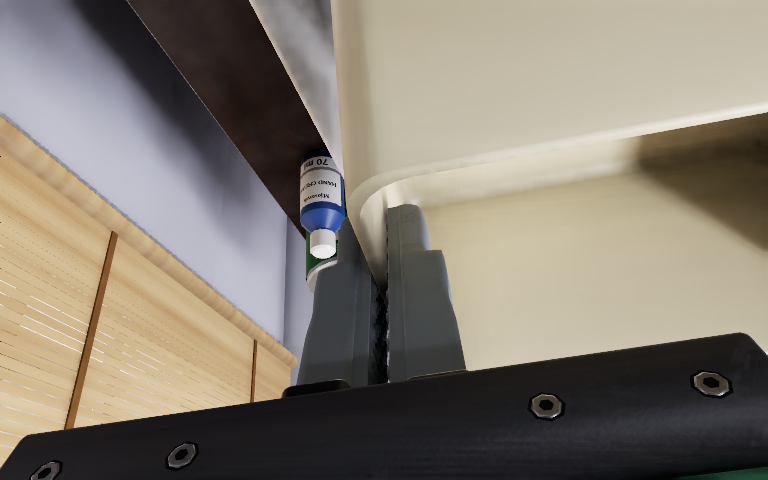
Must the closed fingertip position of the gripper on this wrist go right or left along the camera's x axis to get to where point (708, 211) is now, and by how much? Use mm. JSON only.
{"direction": "right", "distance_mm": 158}

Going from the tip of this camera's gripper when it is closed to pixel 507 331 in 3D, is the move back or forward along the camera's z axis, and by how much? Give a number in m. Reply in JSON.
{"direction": "forward", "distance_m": 0.081}

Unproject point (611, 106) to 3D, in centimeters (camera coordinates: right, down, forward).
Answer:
(3.9, -2.3, 9.2)

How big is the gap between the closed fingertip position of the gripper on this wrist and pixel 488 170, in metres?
0.124

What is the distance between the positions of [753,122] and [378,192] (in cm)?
22.0

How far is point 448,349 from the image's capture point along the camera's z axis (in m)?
0.100

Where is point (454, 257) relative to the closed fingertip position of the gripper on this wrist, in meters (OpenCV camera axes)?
(0.035, 0.010, 0.104)

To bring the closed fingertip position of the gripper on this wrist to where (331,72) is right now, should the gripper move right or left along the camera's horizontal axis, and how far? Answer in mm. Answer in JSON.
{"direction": "left", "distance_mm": 36}

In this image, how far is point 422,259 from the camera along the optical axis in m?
0.129

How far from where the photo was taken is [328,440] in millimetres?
71

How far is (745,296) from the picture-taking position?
236 mm

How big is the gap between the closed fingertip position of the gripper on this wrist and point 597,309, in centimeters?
13.0

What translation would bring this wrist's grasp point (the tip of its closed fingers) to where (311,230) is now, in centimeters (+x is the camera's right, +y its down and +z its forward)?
(-6.2, -0.7, 27.8)

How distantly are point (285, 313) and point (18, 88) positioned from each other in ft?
2.071

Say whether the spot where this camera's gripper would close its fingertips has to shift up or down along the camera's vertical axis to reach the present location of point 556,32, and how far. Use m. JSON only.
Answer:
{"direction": "up", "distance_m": 0.039}

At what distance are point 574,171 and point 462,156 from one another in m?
0.207

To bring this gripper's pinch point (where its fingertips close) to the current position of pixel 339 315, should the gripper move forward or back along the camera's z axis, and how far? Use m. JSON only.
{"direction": "back", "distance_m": 0.049}

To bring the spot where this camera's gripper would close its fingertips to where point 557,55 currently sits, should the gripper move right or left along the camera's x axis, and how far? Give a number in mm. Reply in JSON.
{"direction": "right", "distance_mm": 32}

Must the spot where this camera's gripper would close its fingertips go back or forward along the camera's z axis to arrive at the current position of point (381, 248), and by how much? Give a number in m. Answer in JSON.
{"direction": "back", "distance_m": 0.037}

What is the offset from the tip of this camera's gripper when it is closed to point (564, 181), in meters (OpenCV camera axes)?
(0.095, -0.030, 0.115)
